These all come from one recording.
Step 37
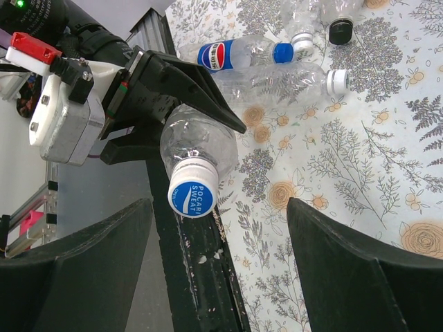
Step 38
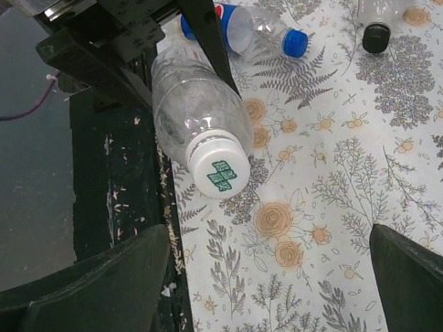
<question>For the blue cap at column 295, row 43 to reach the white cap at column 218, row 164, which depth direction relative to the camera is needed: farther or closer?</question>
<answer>closer</answer>
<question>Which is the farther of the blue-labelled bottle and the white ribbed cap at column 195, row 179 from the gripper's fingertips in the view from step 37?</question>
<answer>the blue-labelled bottle</answer>
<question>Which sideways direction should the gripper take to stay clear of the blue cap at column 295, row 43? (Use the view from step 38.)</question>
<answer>left</answer>
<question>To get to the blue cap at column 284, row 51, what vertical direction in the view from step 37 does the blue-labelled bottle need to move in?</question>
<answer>up</answer>
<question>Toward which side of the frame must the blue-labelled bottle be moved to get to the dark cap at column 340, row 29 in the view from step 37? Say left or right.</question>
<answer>right</answer>
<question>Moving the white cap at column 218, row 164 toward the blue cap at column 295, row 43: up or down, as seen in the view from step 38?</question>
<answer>up</answer>
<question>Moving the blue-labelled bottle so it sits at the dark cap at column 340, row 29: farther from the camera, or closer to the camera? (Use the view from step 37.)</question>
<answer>farther</answer>
